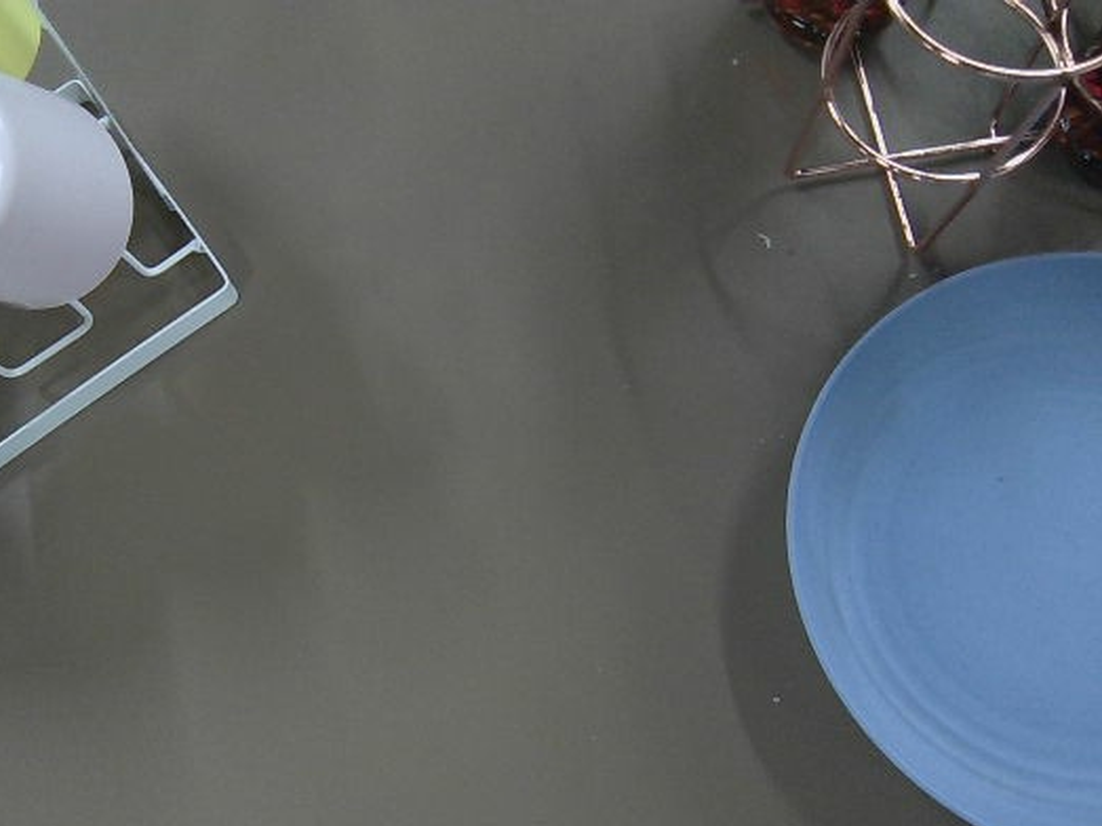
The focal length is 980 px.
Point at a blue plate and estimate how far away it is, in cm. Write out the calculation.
Position in the image: (978, 572)
Edges: (945, 279), (945, 805)
Span in the image = 805 - 279 = 526 px
Physical span ~ 19.5 cm
Depth = focal length * physical span / span in the image = 980 * 19.5 / 526 = 36.3 cm
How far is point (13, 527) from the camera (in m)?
0.413
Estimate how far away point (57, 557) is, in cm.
40.9
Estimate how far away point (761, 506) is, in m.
0.388
